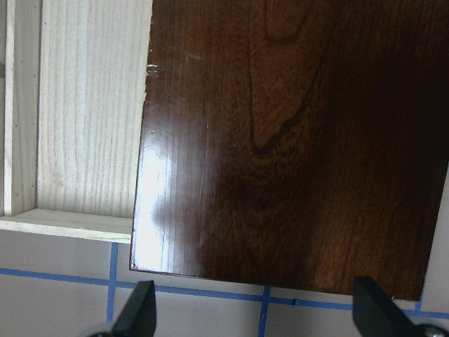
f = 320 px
In this image, how far are the gripper's fingertips from the open drawer at pixel (91, 112) (cm)? Reply in plain English.
Distance from the claw tips to the open drawer at pixel (91, 112) is estimated at 32.3 centimeters.
